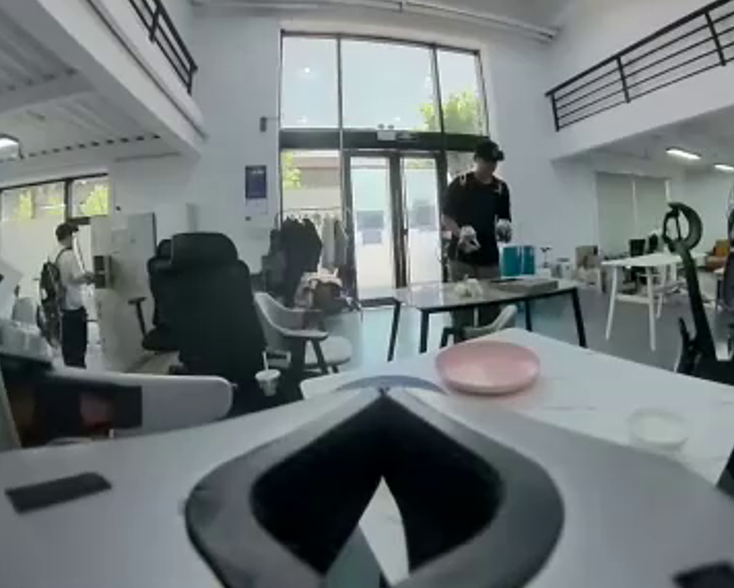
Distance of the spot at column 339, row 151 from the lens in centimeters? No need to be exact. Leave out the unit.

422

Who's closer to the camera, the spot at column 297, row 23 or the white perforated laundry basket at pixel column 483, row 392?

not in the image

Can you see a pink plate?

yes

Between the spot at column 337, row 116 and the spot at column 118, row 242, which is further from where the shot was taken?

spot at column 337, row 116

